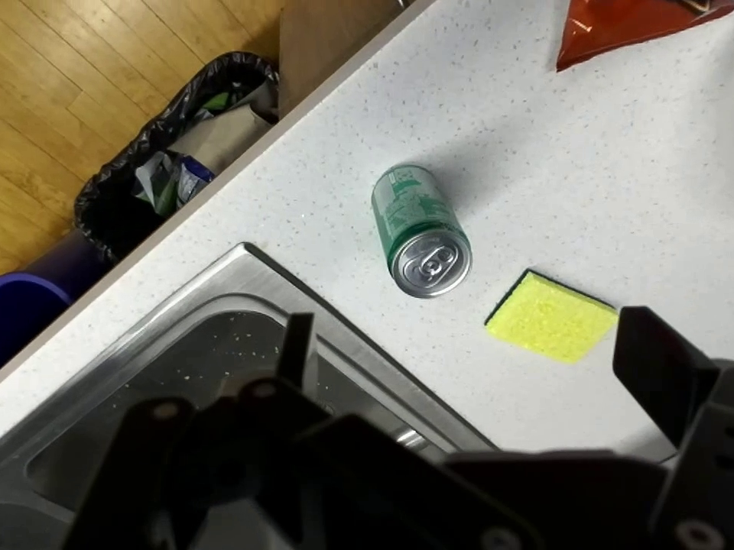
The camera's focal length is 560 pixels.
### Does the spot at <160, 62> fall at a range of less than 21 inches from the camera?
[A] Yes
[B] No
B

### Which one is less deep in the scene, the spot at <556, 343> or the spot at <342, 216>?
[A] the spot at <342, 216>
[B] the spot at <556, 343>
A

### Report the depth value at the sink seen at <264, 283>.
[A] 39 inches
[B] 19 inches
B

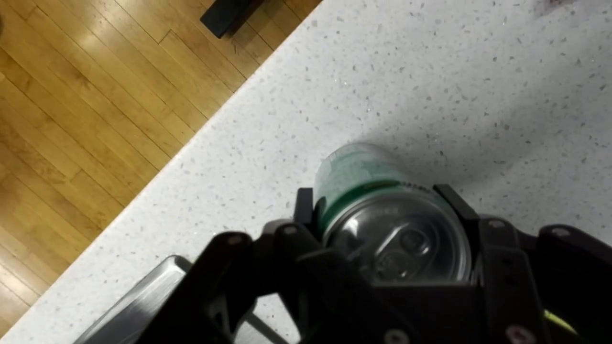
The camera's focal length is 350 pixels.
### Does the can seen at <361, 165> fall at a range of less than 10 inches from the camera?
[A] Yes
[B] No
A

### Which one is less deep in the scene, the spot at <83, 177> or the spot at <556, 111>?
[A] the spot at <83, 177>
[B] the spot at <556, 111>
B

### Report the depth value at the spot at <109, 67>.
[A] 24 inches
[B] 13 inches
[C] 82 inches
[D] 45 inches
D

